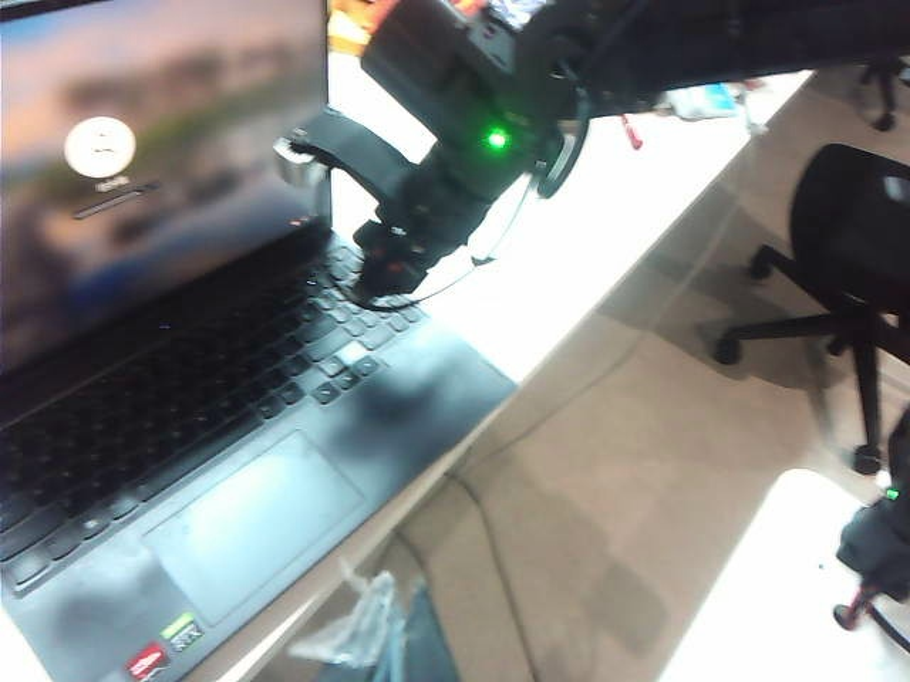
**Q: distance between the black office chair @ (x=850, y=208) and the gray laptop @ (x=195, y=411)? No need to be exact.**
Around 136cm.

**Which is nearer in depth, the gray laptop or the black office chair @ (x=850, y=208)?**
The gray laptop.

